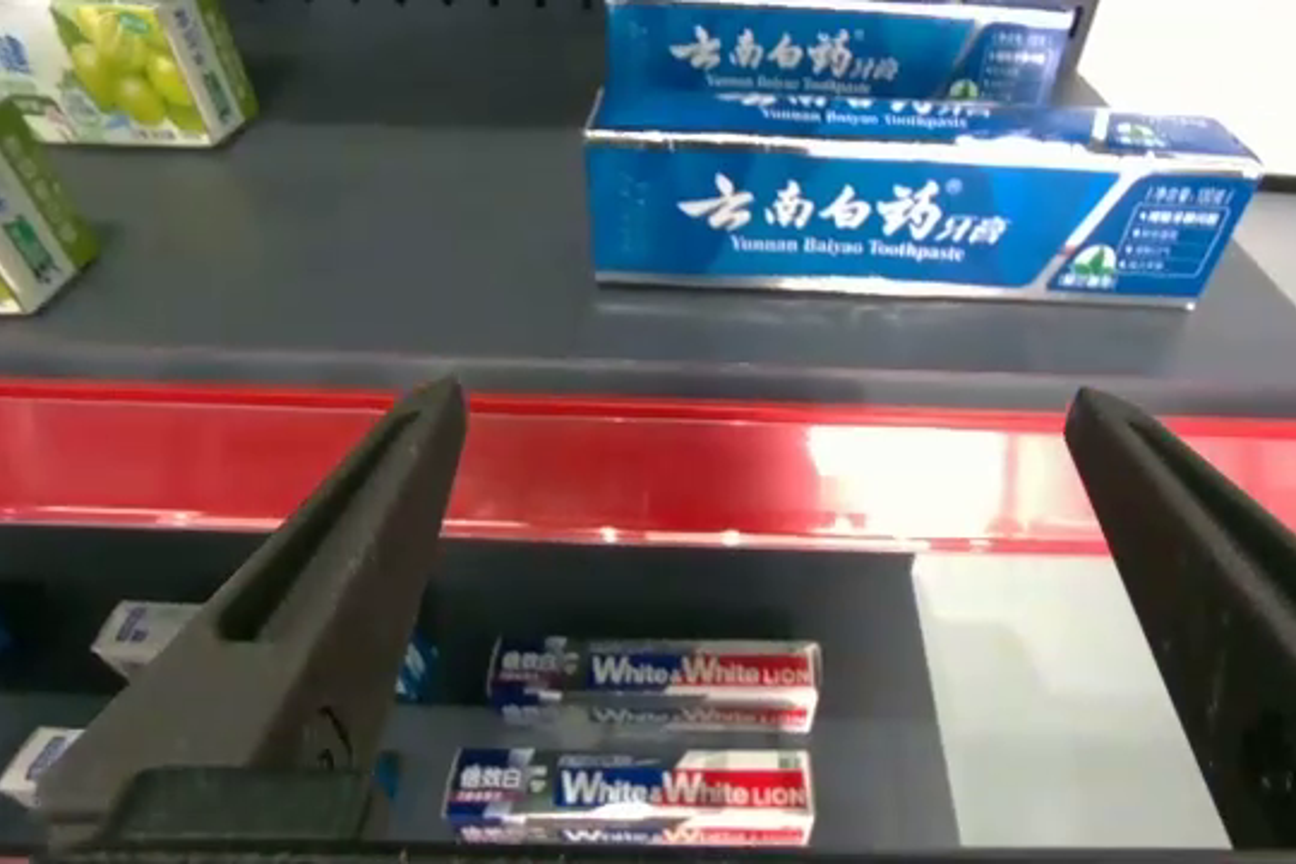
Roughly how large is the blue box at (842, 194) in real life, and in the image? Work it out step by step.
Actual size ≈ 18.1 cm
Edge pixels: (589, 185), (1241, 210)
Size in the image = √((1241 - 589)² + (210 - 185)²) = 652 px
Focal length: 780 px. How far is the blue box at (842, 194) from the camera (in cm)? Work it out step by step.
Distance from the camera = focal length · actual size / size in the image = 780 · 18.1 / 652 = 21.7 cm
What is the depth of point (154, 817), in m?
0.058
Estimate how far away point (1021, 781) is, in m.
1.098
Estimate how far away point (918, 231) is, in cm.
21.8
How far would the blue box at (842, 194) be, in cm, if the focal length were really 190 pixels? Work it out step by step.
Distance from the camera = focal length · actual size / size in the image = 190 · 18.1 / 652 = 5.3 cm
